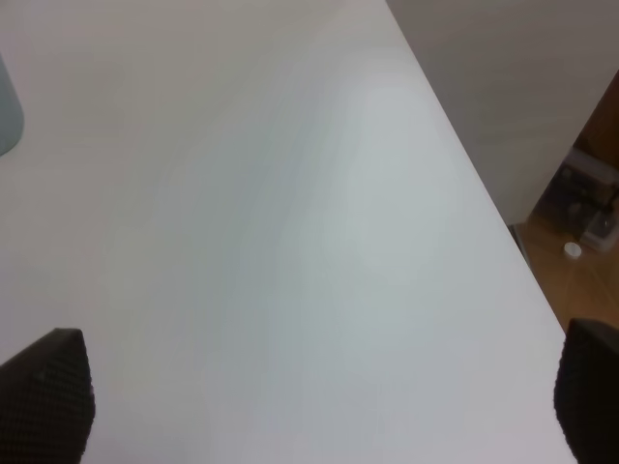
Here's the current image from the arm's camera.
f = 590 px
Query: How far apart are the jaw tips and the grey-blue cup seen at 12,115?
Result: It measures 16.6 inches.
